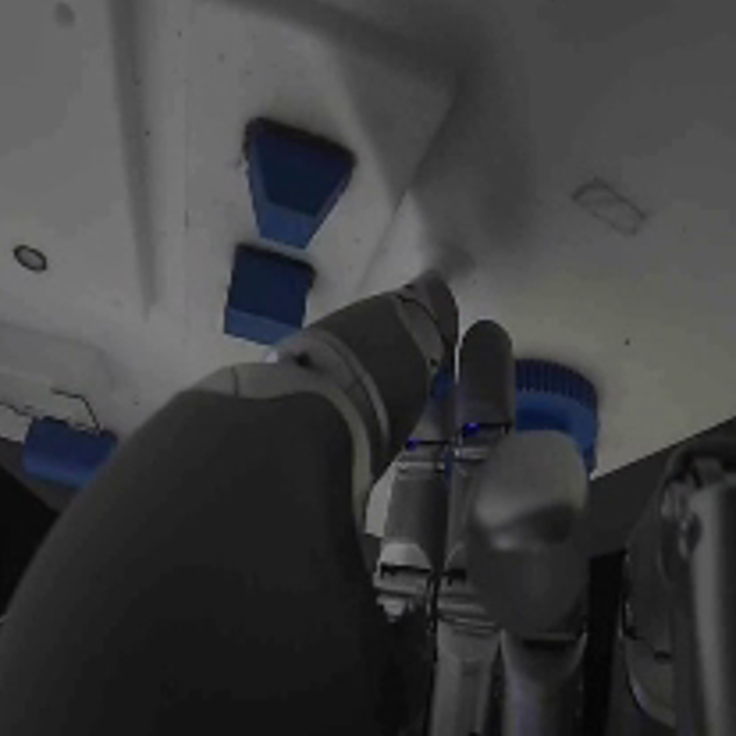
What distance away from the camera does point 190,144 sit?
10.5 centimetres

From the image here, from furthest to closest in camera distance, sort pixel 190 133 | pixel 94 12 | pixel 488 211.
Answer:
1. pixel 488 211
2. pixel 190 133
3. pixel 94 12

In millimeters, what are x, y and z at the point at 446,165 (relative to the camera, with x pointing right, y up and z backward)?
(19, 40, -115)

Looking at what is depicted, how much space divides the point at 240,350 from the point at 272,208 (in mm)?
89

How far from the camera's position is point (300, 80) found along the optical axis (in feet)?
0.302

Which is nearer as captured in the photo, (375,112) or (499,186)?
(375,112)

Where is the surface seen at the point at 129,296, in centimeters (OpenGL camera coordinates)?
(-8.0, 2.2, -15.2)

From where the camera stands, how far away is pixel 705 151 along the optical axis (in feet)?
0.312

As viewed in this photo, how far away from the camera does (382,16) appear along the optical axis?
0.290ft

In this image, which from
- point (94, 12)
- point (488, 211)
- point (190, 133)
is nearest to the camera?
point (94, 12)

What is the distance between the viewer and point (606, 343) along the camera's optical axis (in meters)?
0.157

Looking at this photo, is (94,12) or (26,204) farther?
(26,204)

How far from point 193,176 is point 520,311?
101 mm

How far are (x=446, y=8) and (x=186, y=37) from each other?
0.174 feet

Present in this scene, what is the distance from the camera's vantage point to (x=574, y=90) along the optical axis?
3.69 inches

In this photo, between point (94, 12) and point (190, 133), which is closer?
point (94, 12)

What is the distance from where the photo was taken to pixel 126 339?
192 mm

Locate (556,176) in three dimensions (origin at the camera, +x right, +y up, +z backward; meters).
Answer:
(0.045, 0.038, -0.112)

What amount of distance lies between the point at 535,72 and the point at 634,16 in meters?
0.022

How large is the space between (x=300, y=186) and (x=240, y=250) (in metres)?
0.038

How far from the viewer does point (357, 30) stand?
0.293 feet

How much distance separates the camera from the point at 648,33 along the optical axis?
0.080 meters

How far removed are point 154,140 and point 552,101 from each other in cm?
9.4
